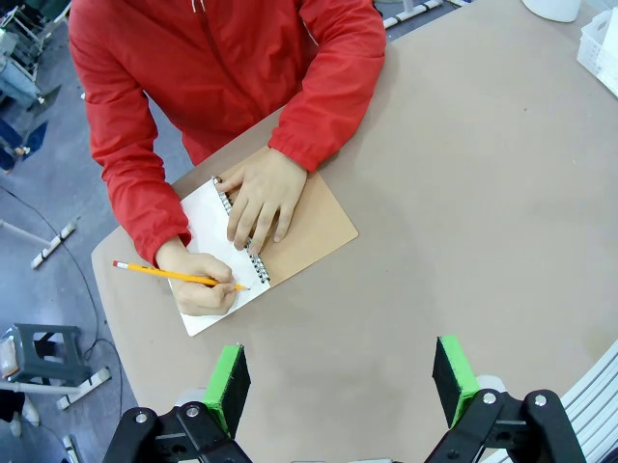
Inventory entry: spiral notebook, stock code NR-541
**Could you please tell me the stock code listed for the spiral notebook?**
NR-541

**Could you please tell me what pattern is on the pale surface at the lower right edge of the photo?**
Parallel lines

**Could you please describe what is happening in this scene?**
A person in a red jacket is leaning over a beige table and holding a pencil to a spiral-bound notebook. Two black gripper fingers with green pads reach in from the bottom edge. A grey floor with some equipment and a stool can be seen in the background.

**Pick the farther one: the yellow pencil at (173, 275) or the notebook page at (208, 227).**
The notebook page.

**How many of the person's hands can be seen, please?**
Two hands

